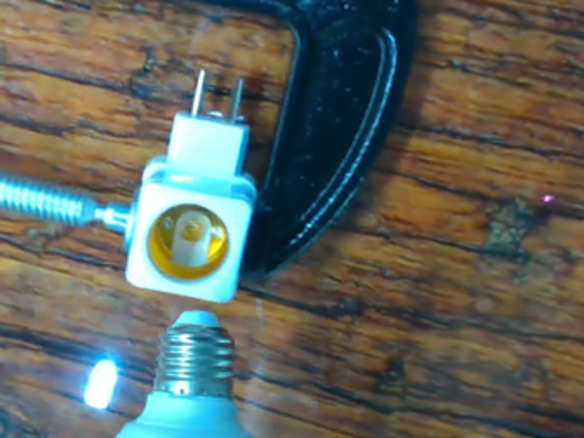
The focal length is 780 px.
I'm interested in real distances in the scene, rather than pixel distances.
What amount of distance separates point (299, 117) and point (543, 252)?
4.49 inches

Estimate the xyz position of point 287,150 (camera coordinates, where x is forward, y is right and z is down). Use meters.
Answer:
(0.289, -0.002, -0.025)

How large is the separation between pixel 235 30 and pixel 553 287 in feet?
0.532

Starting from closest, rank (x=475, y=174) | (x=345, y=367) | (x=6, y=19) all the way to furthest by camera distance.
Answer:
1. (x=6, y=19)
2. (x=475, y=174)
3. (x=345, y=367)

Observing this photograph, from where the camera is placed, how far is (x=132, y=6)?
287 mm

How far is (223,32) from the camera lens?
0.292 metres

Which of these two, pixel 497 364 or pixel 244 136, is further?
pixel 497 364

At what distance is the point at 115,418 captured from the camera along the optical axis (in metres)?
0.339

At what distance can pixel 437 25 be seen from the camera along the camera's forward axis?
296 mm

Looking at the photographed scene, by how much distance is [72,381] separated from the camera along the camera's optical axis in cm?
33.3

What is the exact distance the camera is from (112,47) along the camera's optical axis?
0.955ft

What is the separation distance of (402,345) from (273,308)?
5.6 centimetres

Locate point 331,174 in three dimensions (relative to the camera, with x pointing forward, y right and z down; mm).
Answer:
(294, 14, -16)

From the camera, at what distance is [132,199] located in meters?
0.286

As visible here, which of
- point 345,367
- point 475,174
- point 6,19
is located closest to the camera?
point 6,19

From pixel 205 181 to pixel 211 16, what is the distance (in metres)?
0.062

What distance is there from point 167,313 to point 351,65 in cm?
12.6

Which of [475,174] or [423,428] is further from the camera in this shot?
[423,428]

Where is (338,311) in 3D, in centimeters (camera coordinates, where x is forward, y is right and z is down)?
(32.8, 1.9, 3.9)

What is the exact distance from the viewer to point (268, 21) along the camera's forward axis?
0.292m

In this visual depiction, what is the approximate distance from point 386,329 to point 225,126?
11.2 cm

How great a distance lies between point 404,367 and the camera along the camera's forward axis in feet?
1.106

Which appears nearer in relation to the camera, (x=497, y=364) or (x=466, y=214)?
(x=466, y=214)
